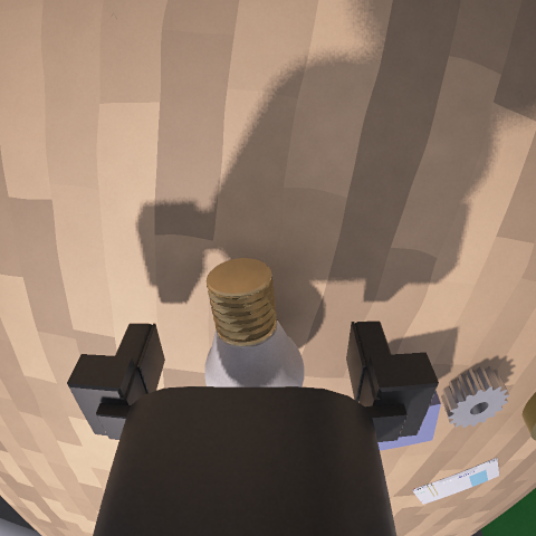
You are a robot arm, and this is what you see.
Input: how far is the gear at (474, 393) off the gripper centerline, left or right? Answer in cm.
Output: 12.8 cm right
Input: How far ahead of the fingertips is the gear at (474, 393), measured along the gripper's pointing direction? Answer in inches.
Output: around 0.4 in
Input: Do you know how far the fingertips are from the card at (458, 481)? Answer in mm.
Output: around 294 mm
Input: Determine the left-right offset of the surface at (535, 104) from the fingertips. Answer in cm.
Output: 11.9 cm right
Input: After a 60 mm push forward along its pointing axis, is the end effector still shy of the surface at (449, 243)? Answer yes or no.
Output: no
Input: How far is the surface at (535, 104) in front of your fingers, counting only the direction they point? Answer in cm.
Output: around 2.0 cm
